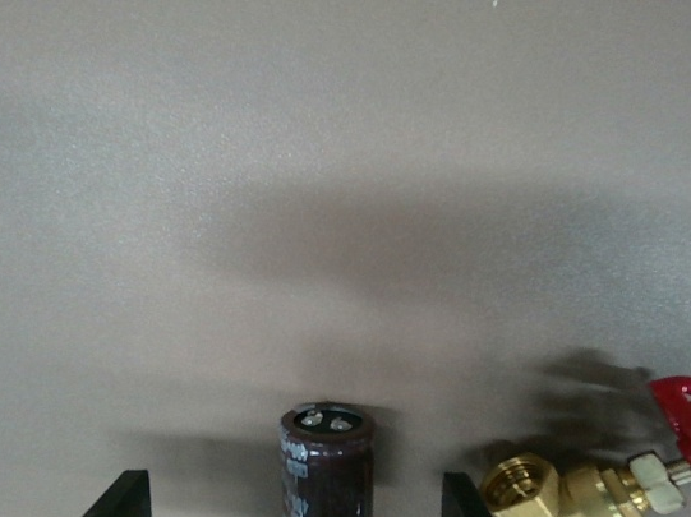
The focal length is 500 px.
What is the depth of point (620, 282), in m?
0.155
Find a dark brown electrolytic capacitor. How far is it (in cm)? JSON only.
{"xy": [326, 511], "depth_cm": 14.5}
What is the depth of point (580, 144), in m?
0.148
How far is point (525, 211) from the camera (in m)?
0.152
